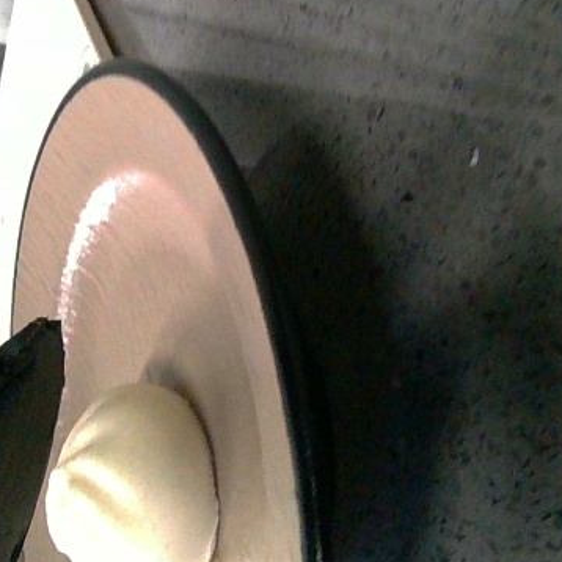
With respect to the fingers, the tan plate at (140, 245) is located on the left.
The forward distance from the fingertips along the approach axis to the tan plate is 105 millimeters.
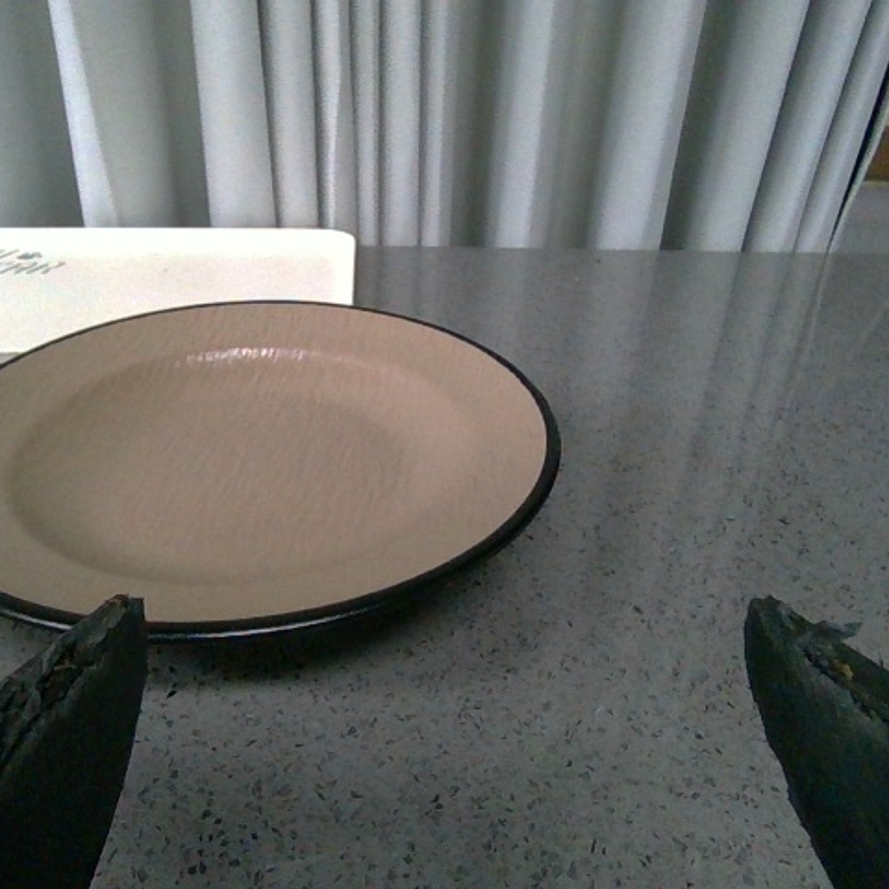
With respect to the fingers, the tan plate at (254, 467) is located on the left.
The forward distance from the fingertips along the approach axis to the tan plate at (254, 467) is 176 millimeters.
